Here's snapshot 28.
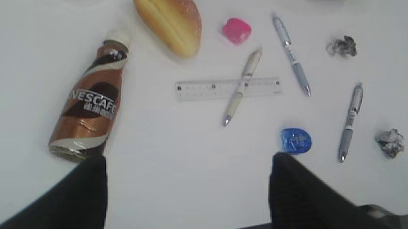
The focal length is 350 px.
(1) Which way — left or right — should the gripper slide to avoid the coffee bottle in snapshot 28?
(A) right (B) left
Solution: (A) right
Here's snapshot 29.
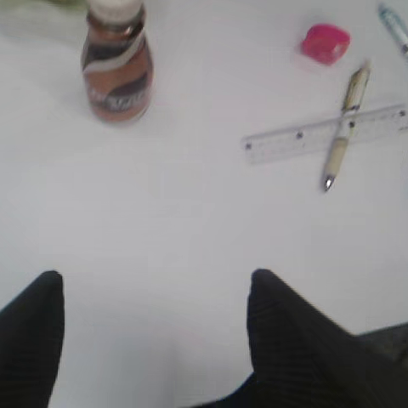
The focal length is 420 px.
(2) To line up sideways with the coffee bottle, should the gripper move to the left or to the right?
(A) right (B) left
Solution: (B) left
